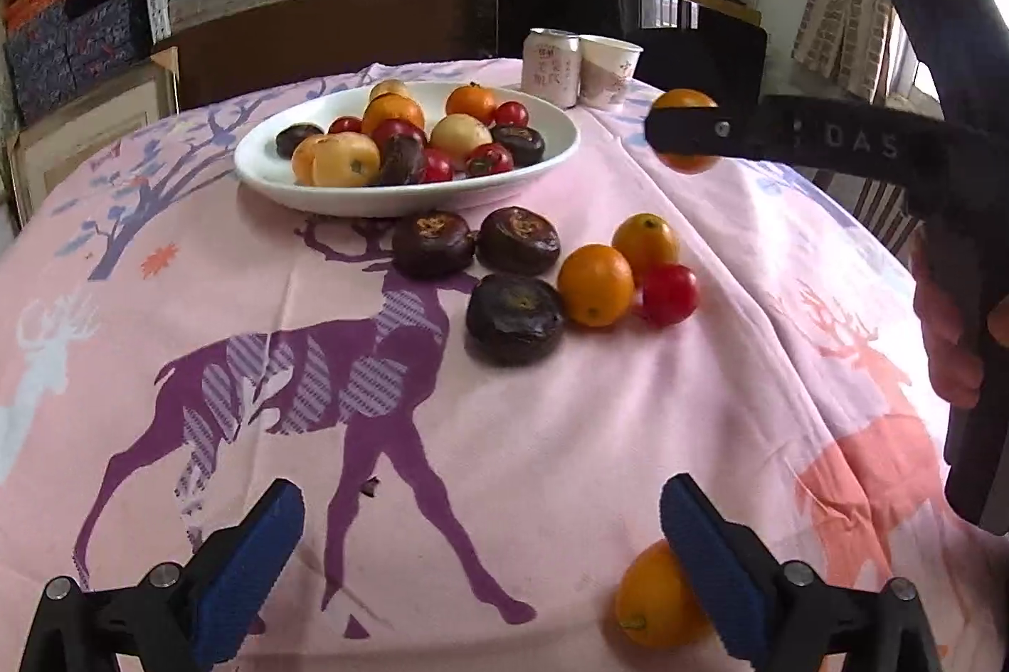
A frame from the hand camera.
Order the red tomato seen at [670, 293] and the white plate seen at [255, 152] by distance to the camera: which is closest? the red tomato
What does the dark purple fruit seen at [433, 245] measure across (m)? 0.040 metres
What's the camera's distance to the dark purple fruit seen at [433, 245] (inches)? 7.9 inches
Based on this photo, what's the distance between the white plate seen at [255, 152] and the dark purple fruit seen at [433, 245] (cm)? 18.8 centimetres
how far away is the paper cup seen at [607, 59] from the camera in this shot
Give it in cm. 37.3 centimetres
